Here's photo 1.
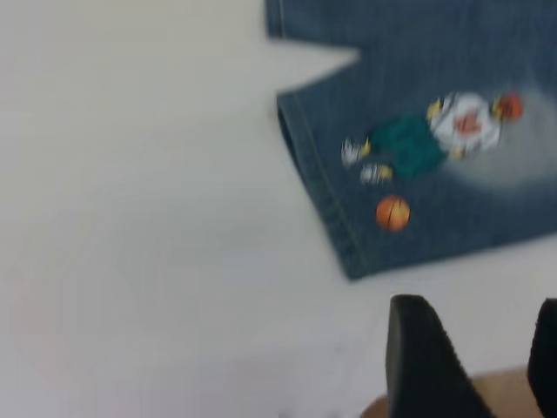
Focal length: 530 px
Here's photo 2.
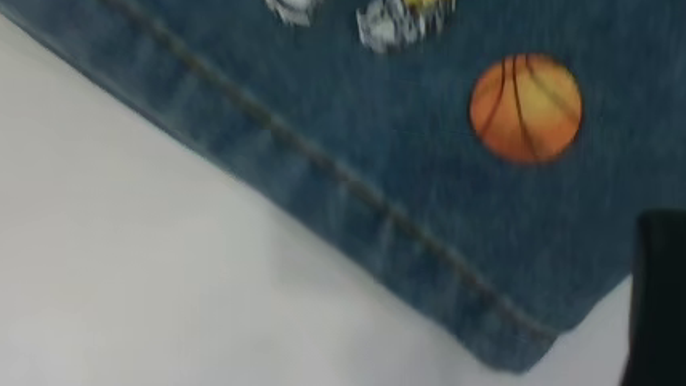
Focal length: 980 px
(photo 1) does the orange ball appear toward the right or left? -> Right.
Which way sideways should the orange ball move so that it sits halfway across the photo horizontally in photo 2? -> Left.
